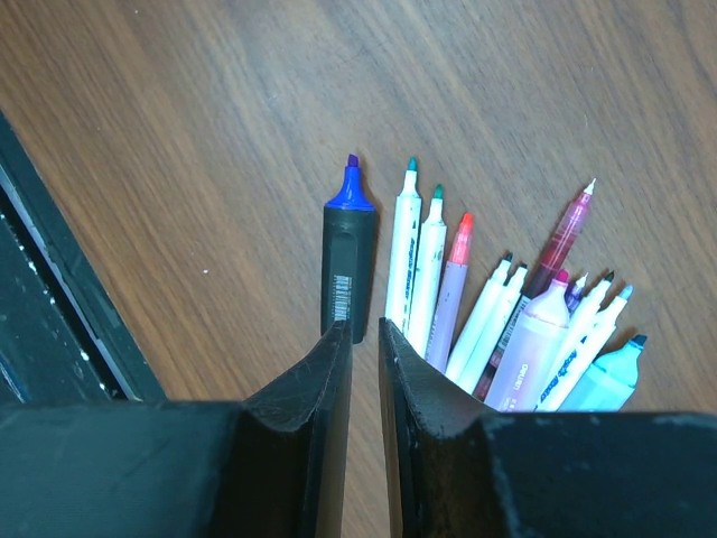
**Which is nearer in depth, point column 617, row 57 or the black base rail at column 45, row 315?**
Point column 617, row 57

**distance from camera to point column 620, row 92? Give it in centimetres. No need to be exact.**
20 centimeters

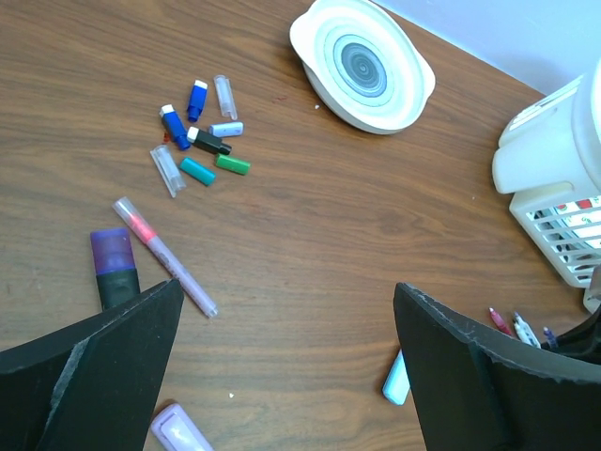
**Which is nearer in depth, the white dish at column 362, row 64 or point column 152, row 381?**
Point column 152, row 381

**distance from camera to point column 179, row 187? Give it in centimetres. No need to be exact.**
31 centimeters

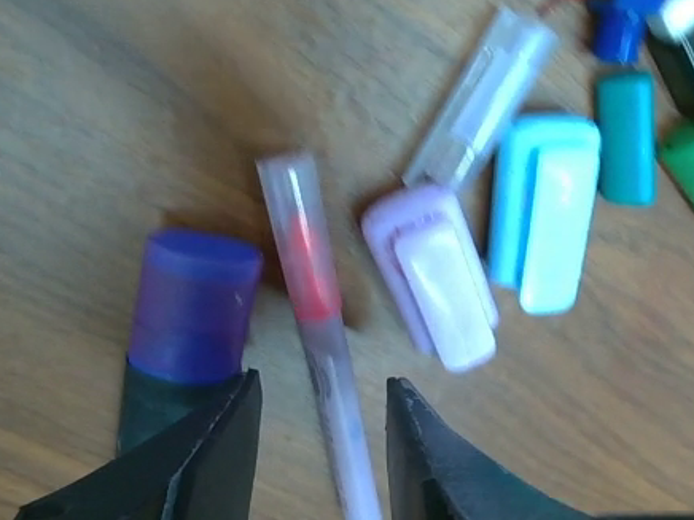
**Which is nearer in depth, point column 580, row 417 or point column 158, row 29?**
Point column 158, row 29

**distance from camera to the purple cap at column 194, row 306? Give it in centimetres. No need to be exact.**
14 centimeters

